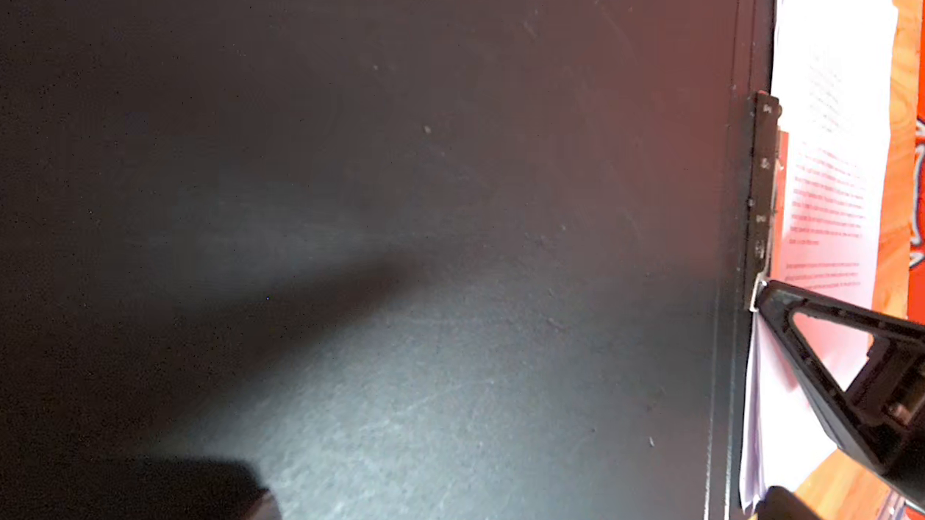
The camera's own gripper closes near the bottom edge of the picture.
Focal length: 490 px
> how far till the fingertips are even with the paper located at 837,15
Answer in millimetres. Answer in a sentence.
The axial distance from the jaws to the paper located at 837,15 is 263 millimetres.
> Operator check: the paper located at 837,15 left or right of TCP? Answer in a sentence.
The lateral correction needed for the paper located at 837,15 is to the right.
